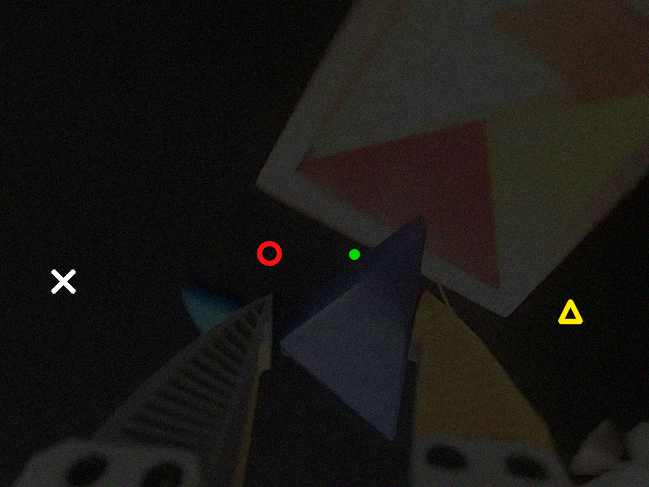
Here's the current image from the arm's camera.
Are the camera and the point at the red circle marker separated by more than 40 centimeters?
nope
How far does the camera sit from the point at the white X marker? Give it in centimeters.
20.5 centimeters
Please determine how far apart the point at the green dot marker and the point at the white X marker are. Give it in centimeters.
12.9 centimeters
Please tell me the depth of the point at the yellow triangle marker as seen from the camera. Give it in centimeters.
20.7 centimeters
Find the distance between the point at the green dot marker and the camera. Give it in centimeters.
19.3 centimeters
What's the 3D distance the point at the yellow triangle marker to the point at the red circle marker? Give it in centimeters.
13.6 centimeters
